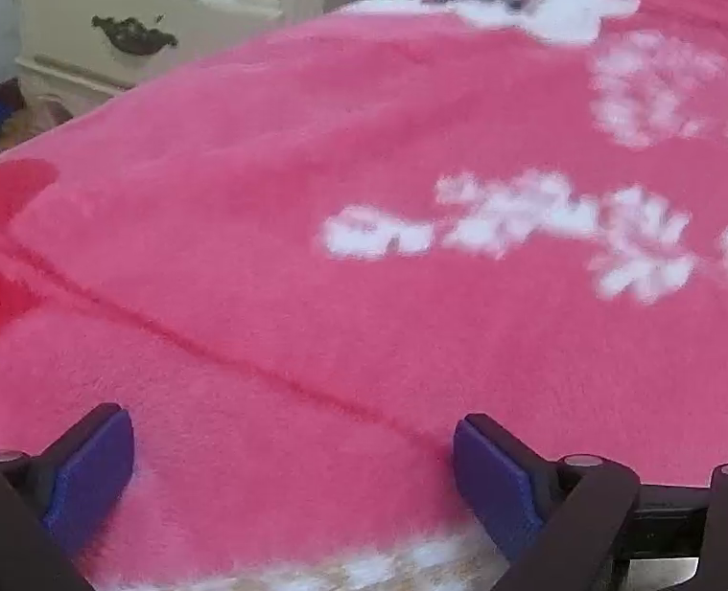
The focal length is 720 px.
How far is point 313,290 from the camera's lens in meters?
0.17

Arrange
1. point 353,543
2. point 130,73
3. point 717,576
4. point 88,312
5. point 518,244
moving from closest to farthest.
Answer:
1. point 717,576
2. point 353,543
3. point 88,312
4. point 518,244
5. point 130,73

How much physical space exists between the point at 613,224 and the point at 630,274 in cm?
2.6

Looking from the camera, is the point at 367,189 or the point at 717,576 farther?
the point at 367,189

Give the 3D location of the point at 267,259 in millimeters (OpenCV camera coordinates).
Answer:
(-24, -9, 180)

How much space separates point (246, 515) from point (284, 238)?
85 millimetres

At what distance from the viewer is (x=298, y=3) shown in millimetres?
745

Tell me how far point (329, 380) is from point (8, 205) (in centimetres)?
10.3

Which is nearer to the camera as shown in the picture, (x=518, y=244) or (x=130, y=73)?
(x=518, y=244)

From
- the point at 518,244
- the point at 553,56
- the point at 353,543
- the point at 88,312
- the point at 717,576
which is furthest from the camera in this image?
the point at 553,56

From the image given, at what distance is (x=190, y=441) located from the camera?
5.22 inches

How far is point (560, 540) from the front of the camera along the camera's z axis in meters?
0.08

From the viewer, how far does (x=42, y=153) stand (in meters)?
0.20

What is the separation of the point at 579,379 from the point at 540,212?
0.07 metres

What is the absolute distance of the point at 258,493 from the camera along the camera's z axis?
12.6cm

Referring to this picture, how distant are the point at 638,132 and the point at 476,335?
0.16 metres

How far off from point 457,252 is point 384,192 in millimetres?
32

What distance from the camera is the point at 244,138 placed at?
22.9 cm

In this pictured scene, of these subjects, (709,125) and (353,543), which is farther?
(709,125)

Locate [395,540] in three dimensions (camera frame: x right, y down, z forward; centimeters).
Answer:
(0.6, 4.4, 12.3)

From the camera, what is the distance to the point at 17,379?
0.14 m

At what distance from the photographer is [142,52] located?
86.3 centimetres

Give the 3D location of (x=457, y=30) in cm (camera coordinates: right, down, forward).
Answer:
(5.0, -13.5, 35.1)
